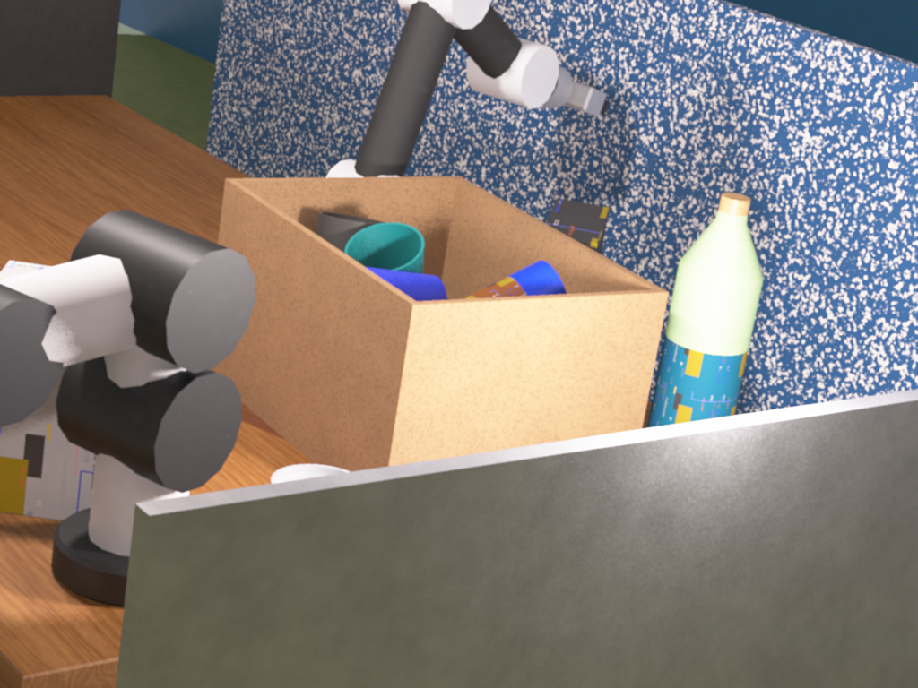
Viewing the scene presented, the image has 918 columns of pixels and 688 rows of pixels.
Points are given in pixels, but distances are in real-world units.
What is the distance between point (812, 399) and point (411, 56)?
25.11 inches

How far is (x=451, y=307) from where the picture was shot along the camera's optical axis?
188.5 cm

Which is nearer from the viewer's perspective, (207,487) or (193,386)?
(193,386)

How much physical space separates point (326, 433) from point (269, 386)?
0.127 metres

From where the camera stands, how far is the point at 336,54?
10.512 ft

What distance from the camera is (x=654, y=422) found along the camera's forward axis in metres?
2.119

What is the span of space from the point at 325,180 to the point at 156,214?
60.5cm

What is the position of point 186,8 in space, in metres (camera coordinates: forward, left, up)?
(6.786, 0.917, 1.127)

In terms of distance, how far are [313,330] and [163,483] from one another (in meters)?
0.400

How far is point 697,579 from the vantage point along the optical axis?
172.6 cm

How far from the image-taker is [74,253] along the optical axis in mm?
1649

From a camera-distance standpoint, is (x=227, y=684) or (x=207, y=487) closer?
(x=227, y=684)

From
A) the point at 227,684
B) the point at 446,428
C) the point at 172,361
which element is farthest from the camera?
the point at 446,428

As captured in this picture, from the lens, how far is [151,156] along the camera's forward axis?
3.050 meters

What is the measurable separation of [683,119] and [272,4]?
99.8cm

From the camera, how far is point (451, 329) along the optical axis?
1894 mm

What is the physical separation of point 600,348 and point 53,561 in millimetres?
588

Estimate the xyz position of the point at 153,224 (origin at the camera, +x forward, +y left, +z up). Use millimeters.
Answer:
(1660, 251, 98)

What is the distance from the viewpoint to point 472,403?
194.0cm

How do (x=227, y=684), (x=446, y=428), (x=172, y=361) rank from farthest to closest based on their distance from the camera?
(x=446, y=428) > (x=172, y=361) > (x=227, y=684)

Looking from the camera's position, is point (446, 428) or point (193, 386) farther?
point (446, 428)

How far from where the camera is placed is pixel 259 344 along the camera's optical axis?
2124 mm

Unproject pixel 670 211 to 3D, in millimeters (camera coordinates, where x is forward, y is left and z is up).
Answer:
(2625, -274, 172)
